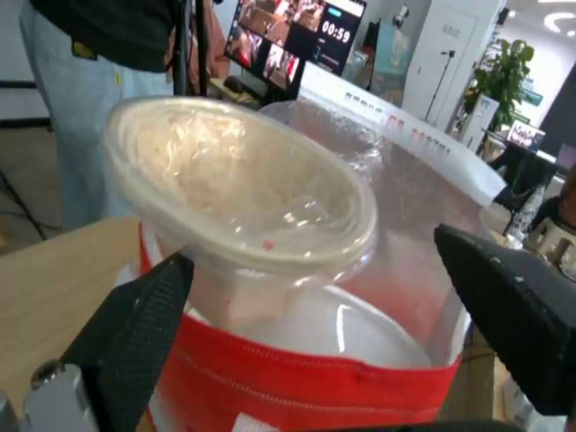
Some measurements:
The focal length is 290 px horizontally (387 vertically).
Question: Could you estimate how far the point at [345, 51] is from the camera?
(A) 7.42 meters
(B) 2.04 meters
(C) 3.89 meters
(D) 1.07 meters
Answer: (D) 1.07 meters

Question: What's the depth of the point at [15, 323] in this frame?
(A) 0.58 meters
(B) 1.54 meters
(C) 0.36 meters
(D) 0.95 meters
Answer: (C) 0.36 meters

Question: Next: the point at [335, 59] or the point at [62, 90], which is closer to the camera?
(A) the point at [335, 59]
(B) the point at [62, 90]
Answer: (B) the point at [62, 90]

